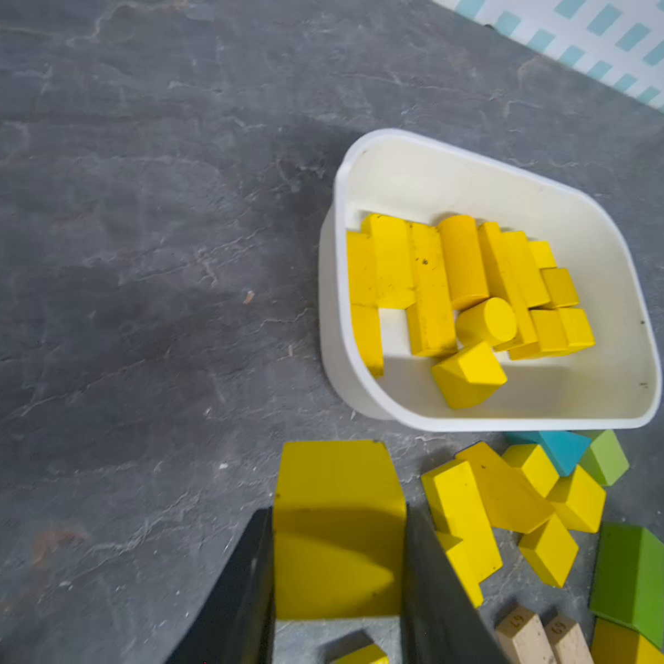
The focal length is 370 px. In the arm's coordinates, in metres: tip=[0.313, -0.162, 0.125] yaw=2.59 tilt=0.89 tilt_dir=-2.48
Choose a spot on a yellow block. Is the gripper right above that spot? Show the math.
Yellow block: at (337, 499)
Where the gripper would land: (335, 532)
Offset right in the image ~ -0.006 m
Offset up in the image ~ 0.008 m
Image right, in the arm's axes = (cos(yaw), sin(yaw)) = (cos(2.59), sin(2.59)) = (-0.852, 0.524)
Image up, in the arm's axes = (-sin(yaw), cos(yaw)) = (-0.524, -0.852)
Move = offset right * image right + offset up * image up = -0.006 * (-0.852, 0.524) + 0.008 * (-0.524, -0.852) = (0.001, -0.010) m
Target = tip + move = (0.313, -0.162) + (0.001, -0.010) = (0.314, -0.172) m
Distance to move = sqrt(0.001**2 + (-0.010)**2) = 0.010 m
Lined up (within 0.02 m)? 0.010 < 0.02, so yes
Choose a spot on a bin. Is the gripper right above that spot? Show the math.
Bin: at (489, 167)
Where the gripper would land: (335, 532)
Offset right in the image ~ 0.130 m
Offset up in the image ~ 0.189 m
Image right, in the arm's axes = (cos(yaw), sin(yaw)) = (cos(2.59), sin(2.59)) = (-0.852, 0.524)
Image up, in the arm's axes = (-sin(yaw), cos(yaw)) = (-0.524, -0.852)
Move = offset right * image right + offset up * image up = 0.130 * (-0.852, 0.524) + 0.189 * (-0.524, -0.852) = (-0.210, -0.093) m
Target = tip + move = (0.313, -0.162) + (-0.210, -0.093) = (0.103, -0.255) m
Distance to move = sqrt((-0.210)**2 + (-0.093)**2) = 0.230 m
Lined up (within 0.02 m)? 0.230 >= 0.02, so no
